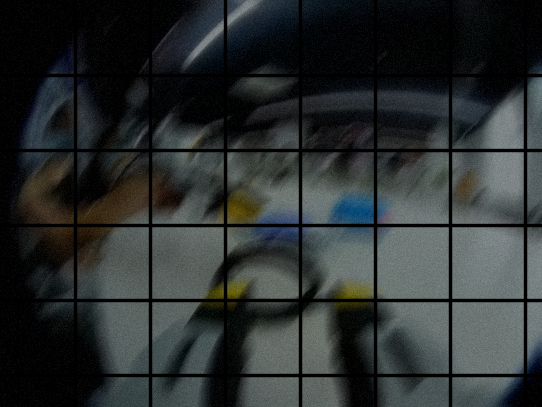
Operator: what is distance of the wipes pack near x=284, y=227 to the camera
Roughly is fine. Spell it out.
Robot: thirty-six centimetres
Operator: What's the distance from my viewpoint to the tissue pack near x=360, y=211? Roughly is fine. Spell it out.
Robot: thirty-eight centimetres
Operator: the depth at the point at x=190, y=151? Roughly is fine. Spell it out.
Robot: twenty-two centimetres
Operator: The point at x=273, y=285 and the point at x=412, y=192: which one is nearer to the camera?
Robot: the point at x=273, y=285
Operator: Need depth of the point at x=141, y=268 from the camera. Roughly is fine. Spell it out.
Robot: nineteen centimetres
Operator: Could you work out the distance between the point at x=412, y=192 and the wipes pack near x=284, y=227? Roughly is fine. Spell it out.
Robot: three hundred twenty-six centimetres
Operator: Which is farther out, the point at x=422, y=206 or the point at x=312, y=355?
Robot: the point at x=422, y=206
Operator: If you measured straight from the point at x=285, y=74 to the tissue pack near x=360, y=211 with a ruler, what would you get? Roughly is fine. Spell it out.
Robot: three hundred seventy-four centimetres
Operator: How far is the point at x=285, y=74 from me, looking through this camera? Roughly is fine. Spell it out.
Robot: two hundred ninety-six centimetres
